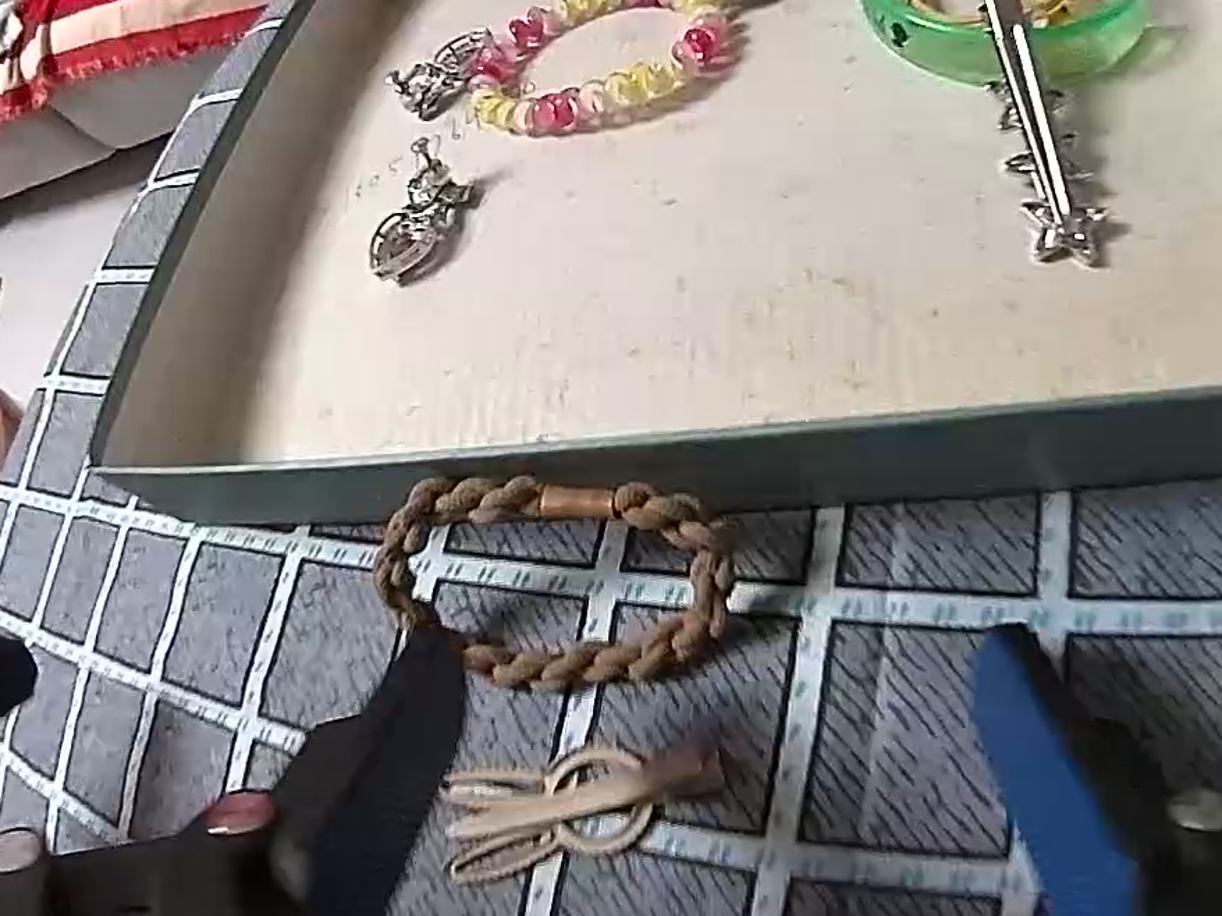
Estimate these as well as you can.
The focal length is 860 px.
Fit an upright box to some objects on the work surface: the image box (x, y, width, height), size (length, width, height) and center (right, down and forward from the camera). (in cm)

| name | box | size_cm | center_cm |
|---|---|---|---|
| brown braided hair tie | [373, 476, 363, 216] | [5.8, 2.8, 3.1] | [-0.8, 2.2, 14.0] |

